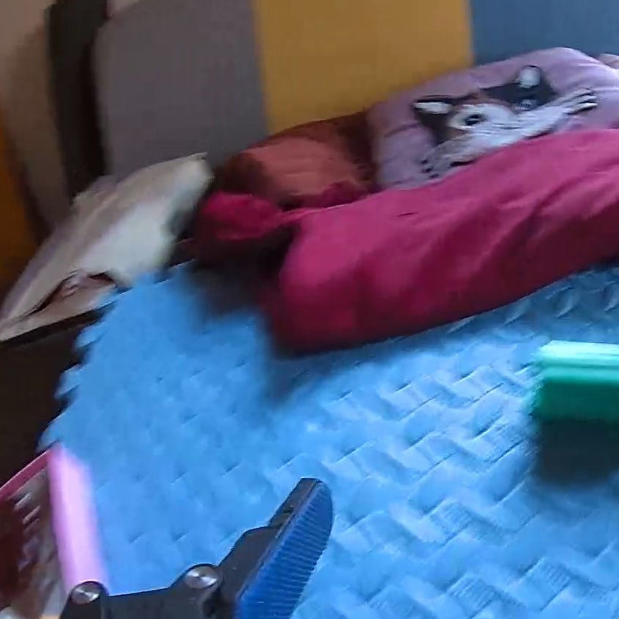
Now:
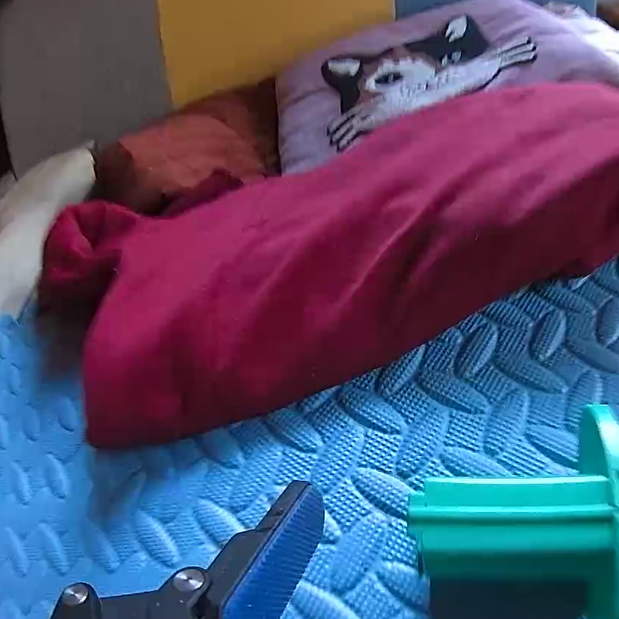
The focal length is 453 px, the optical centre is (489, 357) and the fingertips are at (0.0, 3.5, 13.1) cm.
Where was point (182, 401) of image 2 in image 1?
[360, 319]
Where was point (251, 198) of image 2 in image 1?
[395, 197]
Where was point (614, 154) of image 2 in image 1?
out of view
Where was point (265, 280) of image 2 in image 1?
[423, 245]
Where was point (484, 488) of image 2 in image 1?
[578, 348]
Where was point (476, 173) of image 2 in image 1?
[565, 187]
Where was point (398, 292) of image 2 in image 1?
[515, 259]
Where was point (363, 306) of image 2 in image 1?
[492, 265]
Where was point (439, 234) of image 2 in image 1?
[541, 224]
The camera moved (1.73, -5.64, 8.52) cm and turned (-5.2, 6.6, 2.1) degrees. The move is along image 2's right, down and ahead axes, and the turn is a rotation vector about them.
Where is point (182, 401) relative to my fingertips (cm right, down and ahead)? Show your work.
Match in image 1: (360, 319)
Lens distortion: too large to triangulate
Depth ≈ 13.8 cm
Right of the camera ≈ -11.3 cm
Down from the camera ≈ 1.6 cm
From the fingertips = (right, down, depth) - fingertips = (-11.3, 1.6, 13.8) - (0.0, 3.5, 13.1) = (-11.3, -1.9, 0.7) cm
Between the fingers? no
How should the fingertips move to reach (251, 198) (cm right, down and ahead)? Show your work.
Match in image 1: (395, 197)
Lens distortion: too large to triangulate
Depth ≈ 21.3 cm
Right of the camera ≈ -13.0 cm
Down from the camera ≈ -8.8 cm
From the fingertips = (right, down, depth) - fingertips = (-13.0, -8.8, 21.3) - (0.0, 3.5, 13.1) = (-13.0, -12.3, 8.2) cm
Between the fingers? no
